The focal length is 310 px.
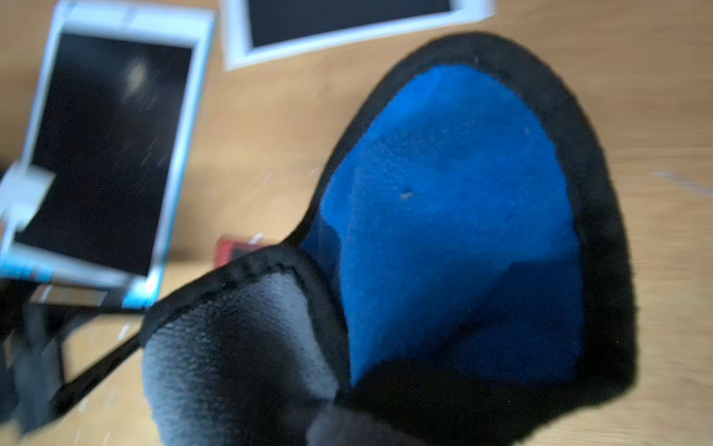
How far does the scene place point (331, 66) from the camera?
0.302m

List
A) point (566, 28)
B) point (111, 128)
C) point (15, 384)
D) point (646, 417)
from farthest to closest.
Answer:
point (111, 128) > point (566, 28) > point (646, 417) > point (15, 384)

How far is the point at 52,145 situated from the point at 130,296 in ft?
0.582

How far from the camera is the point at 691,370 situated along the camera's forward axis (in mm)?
250

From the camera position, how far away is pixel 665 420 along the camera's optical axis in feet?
0.818

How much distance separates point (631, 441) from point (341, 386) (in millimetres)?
305

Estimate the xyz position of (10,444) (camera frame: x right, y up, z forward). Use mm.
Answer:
(-353, -211, 308)

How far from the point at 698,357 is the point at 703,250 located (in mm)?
78

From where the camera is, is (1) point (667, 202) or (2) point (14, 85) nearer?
(1) point (667, 202)

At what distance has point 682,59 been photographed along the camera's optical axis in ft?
0.886

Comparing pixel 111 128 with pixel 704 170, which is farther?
pixel 111 128

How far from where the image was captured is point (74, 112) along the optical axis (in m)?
0.326

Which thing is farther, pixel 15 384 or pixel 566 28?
pixel 566 28

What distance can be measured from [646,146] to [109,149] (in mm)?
500

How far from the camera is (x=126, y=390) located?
299 mm

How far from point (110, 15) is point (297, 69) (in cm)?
22.0

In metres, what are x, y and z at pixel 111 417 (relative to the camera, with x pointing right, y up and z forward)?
(-0.240, -0.178, 0.298)

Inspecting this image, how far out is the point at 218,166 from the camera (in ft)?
1.002

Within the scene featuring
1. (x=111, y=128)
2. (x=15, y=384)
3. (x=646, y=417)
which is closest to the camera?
(x=15, y=384)

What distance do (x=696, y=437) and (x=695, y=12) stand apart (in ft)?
1.058

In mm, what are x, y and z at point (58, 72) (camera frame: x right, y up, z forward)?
(-323, 151, 332)

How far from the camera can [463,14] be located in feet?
0.960

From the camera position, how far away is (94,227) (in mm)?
313
